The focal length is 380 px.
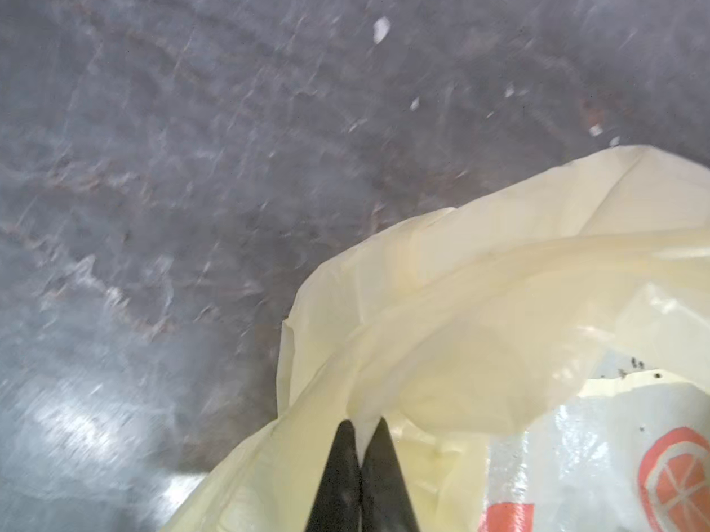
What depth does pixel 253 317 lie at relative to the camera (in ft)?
0.513

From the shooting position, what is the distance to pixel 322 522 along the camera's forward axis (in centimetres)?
6.8

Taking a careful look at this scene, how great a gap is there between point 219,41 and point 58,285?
10.3 cm

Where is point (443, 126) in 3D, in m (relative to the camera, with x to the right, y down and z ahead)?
(0.042, -0.063, 0.174)

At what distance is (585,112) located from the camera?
0.648ft

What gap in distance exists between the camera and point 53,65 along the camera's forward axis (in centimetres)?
13.1

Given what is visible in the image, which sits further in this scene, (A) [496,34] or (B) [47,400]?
(A) [496,34]

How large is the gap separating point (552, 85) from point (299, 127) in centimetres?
13.7

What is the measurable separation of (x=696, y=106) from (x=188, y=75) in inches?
11.32

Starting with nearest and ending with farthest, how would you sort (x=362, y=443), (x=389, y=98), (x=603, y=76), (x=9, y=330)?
1. (x=362, y=443)
2. (x=9, y=330)
3. (x=389, y=98)
4. (x=603, y=76)

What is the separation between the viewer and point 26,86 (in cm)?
12.9

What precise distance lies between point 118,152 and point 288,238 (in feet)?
0.225

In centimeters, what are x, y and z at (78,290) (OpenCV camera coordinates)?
(-9.8, 0.7, 13.9)

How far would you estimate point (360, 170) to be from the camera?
0.540ft

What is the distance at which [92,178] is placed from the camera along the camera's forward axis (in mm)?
137

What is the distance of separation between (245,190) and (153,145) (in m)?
0.037

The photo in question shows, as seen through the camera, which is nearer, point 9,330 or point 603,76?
point 9,330

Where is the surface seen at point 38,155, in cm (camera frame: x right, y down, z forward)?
(-11.1, -3.7, 13.2)

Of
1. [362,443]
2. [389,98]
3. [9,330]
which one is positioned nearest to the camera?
[362,443]

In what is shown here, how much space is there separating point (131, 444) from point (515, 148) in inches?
8.07

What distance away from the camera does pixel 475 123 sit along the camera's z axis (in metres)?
0.179

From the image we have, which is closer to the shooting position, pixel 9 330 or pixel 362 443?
pixel 362 443

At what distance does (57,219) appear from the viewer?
0.135 metres
